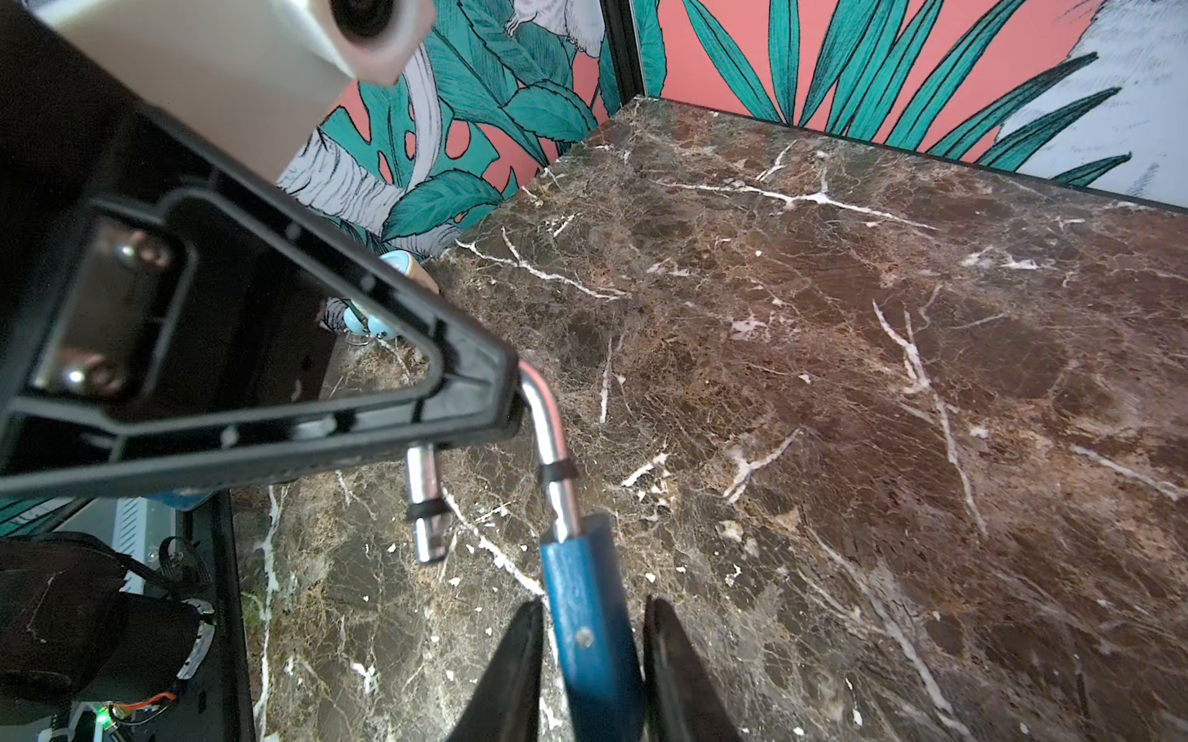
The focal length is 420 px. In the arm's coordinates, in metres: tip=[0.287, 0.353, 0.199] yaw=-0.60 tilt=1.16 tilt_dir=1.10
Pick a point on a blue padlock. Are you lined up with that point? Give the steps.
Blue padlock: pixel (588, 617)
Where the gripper would land if lowered vertically: (584, 622)
Offset right in the image: about 0.008 m
Offset up in the image: about -0.004 m
Image right, in the arm's axes = (cos(yaw), sin(yaw)) = (cos(-0.60), sin(-0.60)) = (0.825, -0.565)
Image up, in the arm's axes = (-sin(yaw), cos(yaw)) = (0.565, 0.825)
Move = offset right * image right + offset up * image up = 0.008 * (0.825, -0.565) + (-0.004) * (0.565, 0.825) = (0.004, -0.008) m
Goal = tip + move = (0.287, 0.353) + (0.004, -0.008) = (0.291, 0.345) m
Distance to move = sqrt(0.004^2 + (-0.008)^2) = 0.009 m
Lined up (within 0.02 m)? 0.009 < 0.02, so yes
